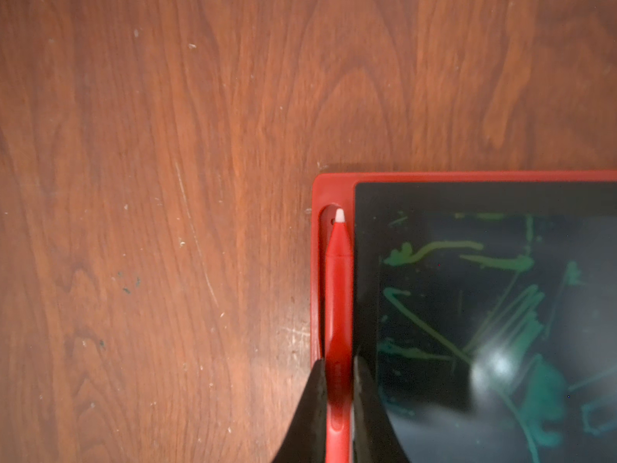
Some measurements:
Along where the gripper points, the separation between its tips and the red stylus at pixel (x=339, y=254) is 1 cm.
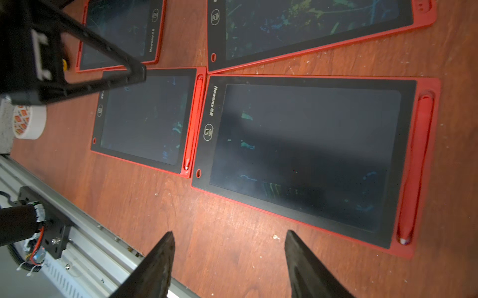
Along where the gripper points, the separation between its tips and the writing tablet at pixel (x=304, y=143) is 10 cm.
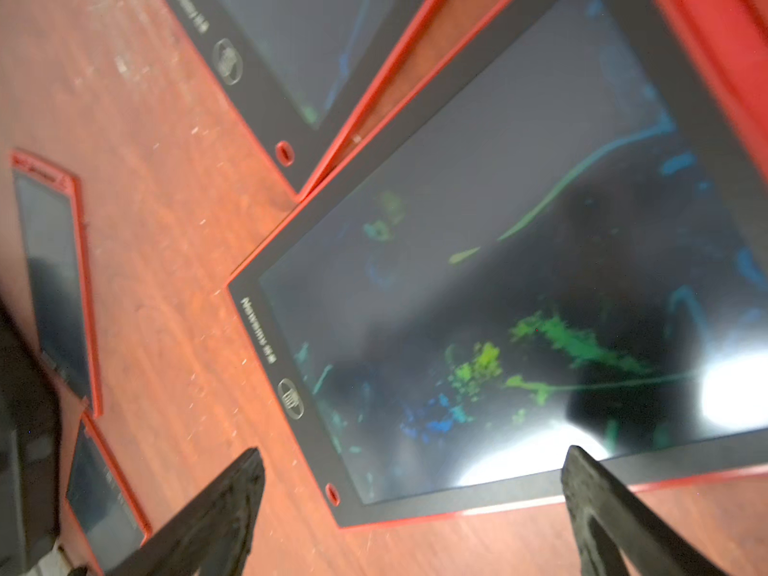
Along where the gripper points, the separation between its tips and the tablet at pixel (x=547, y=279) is 3 cm.
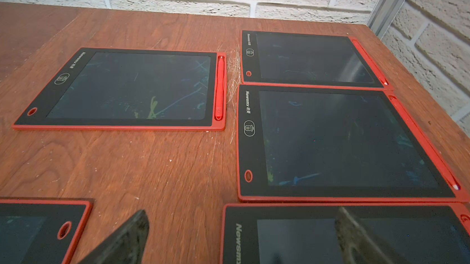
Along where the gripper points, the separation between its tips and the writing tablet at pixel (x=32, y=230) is 2 cm.
